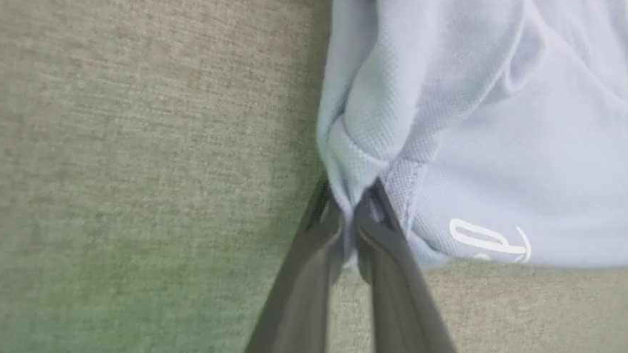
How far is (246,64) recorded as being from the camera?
0.10 m

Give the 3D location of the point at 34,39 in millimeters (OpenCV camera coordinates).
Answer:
(-67, -33, 83)

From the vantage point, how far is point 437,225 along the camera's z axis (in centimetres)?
12.1

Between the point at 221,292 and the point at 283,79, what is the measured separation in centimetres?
6.6

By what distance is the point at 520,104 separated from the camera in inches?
5.86

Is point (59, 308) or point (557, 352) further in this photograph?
point (557, 352)

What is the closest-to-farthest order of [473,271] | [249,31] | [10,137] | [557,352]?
1. [10,137]
2. [249,31]
3. [473,271]
4. [557,352]

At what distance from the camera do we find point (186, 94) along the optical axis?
0.10 metres

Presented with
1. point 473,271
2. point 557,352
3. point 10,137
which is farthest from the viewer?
point 557,352

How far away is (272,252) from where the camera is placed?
109mm

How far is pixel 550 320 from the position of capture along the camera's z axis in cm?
18.5

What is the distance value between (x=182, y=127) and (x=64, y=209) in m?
0.03

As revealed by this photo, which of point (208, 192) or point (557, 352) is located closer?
point (208, 192)

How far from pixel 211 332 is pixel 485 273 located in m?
0.12

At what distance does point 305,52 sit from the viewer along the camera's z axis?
0.11 meters

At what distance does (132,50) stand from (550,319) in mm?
230

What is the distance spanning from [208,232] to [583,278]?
22.2 cm

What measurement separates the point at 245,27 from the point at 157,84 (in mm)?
31

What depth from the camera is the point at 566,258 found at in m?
0.18

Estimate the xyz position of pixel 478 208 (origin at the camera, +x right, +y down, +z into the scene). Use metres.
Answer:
(0.068, 0.013, 0.141)

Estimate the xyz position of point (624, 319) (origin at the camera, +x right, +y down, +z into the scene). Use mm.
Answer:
(217, 101, 229)

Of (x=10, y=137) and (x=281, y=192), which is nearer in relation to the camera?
(x=10, y=137)

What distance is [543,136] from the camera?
159 millimetres
